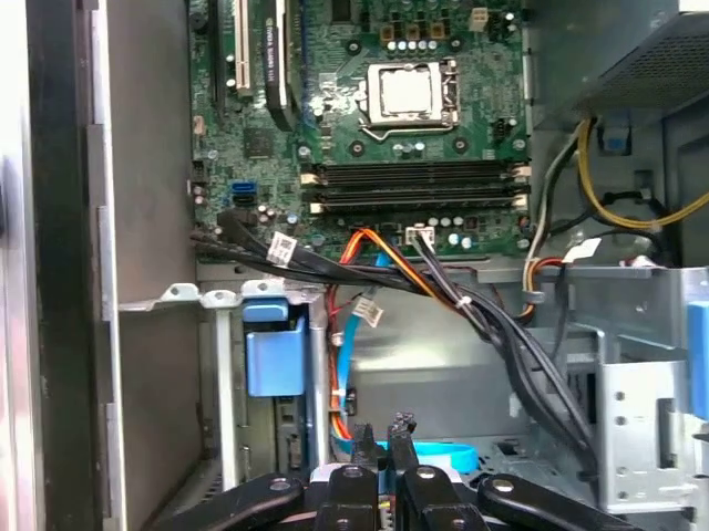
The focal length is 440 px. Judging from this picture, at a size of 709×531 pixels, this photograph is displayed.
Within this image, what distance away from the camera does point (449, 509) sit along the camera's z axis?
0.091m

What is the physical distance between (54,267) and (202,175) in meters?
0.165

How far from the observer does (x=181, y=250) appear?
29.3cm

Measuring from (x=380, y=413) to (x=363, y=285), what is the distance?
117 mm

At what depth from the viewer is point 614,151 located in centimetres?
33.1

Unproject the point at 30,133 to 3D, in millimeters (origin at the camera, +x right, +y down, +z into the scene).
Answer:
(-121, -51, 161)

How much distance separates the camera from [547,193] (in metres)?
0.318

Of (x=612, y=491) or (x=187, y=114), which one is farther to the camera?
(x=187, y=114)

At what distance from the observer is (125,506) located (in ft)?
0.555

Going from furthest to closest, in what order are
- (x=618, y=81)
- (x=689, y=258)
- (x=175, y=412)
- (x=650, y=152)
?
(x=650, y=152) > (x=689, y=258) > (x=175, y=412) > (x=618, y=81)

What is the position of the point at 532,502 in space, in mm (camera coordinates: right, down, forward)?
(41, 53, 100)

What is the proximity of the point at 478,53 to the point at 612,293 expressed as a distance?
0.201 metres

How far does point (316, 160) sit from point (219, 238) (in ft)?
0.293

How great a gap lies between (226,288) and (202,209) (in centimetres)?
6.0

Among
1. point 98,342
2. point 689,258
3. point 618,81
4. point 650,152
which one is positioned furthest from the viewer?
point 650,152

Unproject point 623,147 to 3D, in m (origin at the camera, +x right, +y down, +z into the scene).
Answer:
(0.205, -0.094, 0.331)

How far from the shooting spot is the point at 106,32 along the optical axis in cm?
16.9

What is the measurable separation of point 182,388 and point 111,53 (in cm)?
20.2

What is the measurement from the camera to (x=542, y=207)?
317 millimetres

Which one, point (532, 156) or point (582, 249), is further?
point (532, 156)

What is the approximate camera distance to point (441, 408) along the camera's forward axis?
1.109ft

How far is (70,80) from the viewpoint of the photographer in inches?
6.35

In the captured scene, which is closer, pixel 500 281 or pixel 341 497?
pixel 341 497
